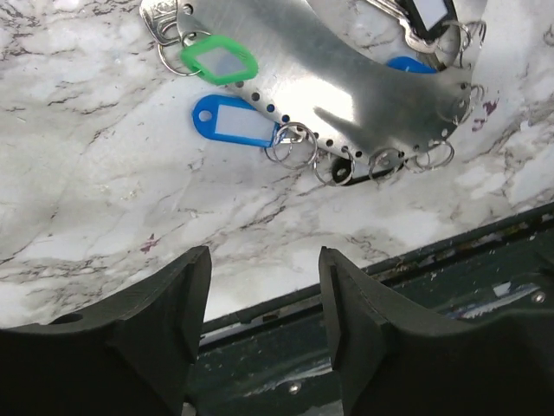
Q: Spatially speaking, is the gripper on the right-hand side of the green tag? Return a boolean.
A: true
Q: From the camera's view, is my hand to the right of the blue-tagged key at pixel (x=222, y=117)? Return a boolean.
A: true
